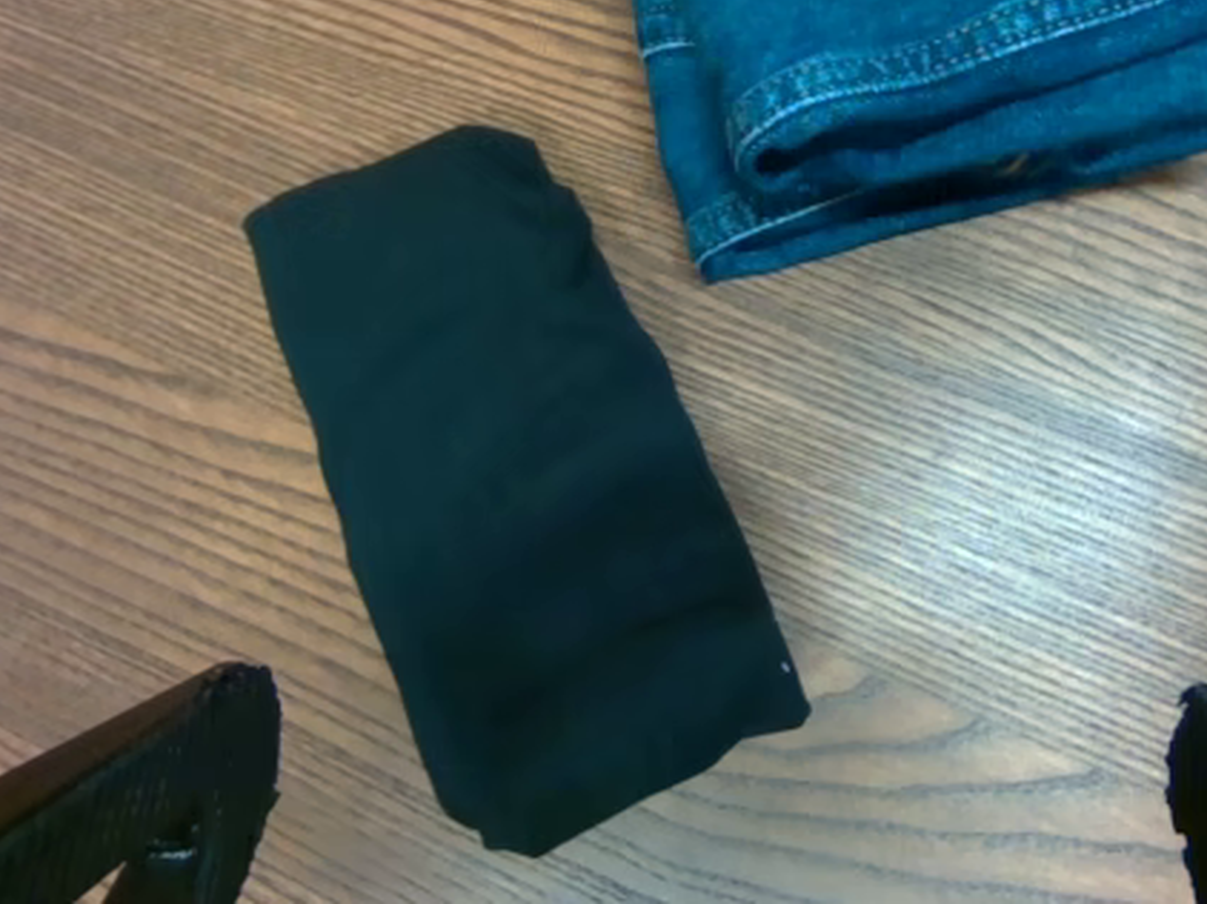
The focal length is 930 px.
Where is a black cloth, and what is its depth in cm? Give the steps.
Location: (550, 556)
Opposite edges: (392, 158), (640, 795)
Apparent size = sqrt((640 - 392)**2 + (795 - 158)**2) = 684 px
Real size ~ 18.5 cm
Depth = focal length * real size / apparent size = 930 * 18.5 / 684 = 25.2 cm
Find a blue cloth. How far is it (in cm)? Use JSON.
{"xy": [942, 44], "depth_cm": 21.4}
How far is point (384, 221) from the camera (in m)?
0.26
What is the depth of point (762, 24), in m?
0.22
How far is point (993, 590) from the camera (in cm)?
25.7
